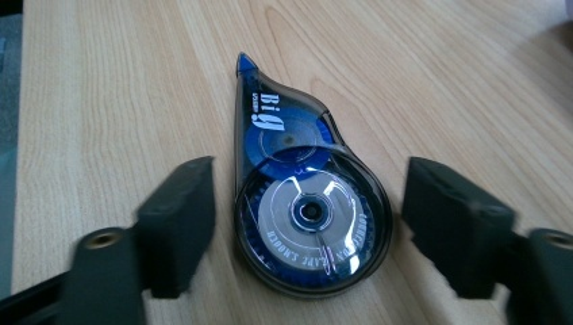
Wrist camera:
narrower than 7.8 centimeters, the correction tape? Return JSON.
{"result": true}
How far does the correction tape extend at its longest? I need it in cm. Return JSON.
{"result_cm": 7.0}
